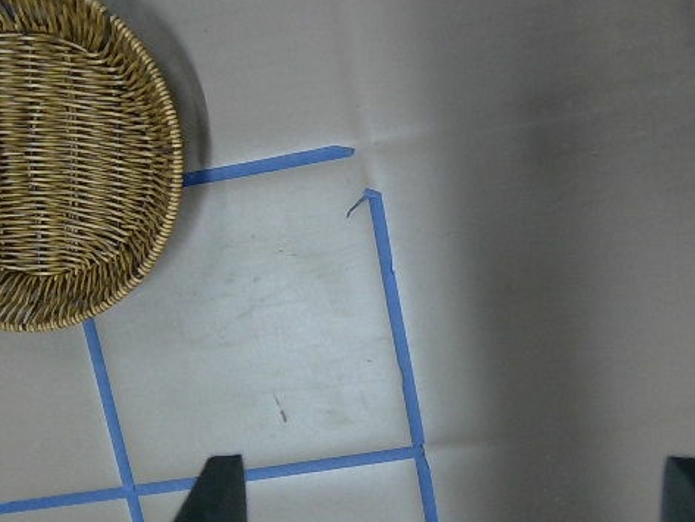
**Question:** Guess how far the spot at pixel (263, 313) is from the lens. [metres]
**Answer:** 0.521 metres

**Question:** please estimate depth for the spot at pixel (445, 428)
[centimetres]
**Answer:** 52.0 centimetres

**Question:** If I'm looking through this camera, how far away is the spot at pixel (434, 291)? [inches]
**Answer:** 19.8 inches

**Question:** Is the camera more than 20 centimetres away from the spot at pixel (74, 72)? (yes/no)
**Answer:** yes

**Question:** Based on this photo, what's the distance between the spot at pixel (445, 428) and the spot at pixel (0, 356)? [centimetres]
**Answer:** 35.3 centimetres

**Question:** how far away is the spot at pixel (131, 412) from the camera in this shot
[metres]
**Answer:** 0.549 metres

